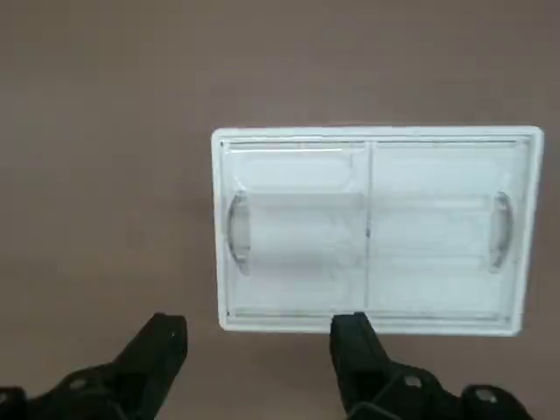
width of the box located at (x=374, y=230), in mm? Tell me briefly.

In reality, the box located at (x=374, y=230) is 281 millimetres wide.

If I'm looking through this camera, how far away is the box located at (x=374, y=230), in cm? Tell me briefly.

From where the picture was taken, the box located at (x=374, y=230) is about 45.6 centimetres away.

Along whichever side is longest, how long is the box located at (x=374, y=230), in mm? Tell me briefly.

The longest measurement of the box located at (x=374, y=230) is around 424 millimetres.

